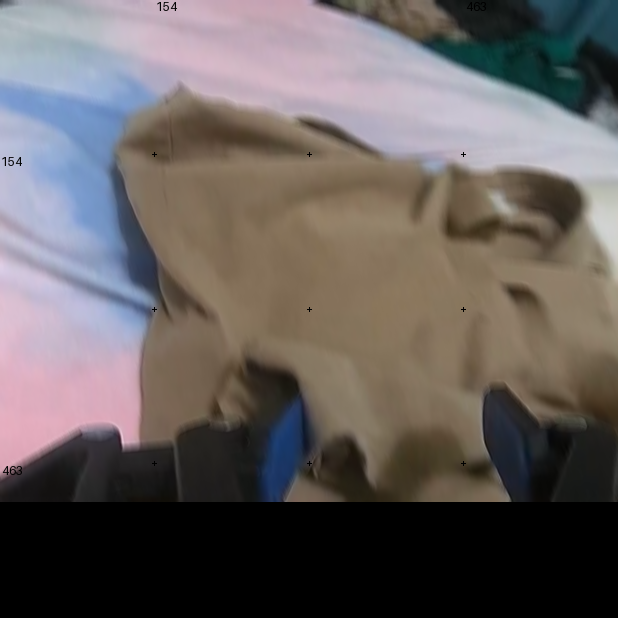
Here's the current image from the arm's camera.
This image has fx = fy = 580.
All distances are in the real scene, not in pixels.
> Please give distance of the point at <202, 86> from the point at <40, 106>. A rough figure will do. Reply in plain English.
I get 12 cm.
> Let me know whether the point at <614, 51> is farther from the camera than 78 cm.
yes
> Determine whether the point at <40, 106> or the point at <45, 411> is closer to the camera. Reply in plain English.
It's the point at <45, 411>.
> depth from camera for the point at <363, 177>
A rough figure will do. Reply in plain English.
Somewhere near 27 cm.
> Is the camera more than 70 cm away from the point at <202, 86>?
no
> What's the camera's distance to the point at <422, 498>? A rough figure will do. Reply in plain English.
Looks like 17 cm.
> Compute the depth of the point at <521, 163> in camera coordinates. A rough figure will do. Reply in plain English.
Its depth is about 50 cm.
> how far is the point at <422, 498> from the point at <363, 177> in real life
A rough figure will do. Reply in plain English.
Somewhere around 15 cm.
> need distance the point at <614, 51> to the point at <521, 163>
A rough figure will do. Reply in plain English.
161 cm or so.
